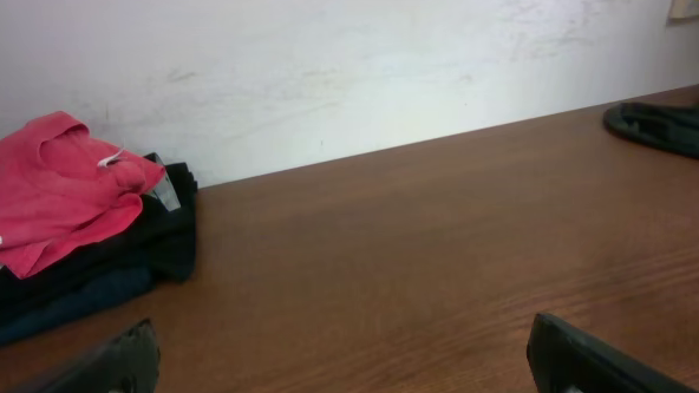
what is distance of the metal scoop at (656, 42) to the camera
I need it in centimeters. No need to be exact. metal scoop not found
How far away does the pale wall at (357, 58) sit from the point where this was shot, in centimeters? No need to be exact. 59 cm
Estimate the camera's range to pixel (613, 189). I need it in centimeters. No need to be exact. 48 cm
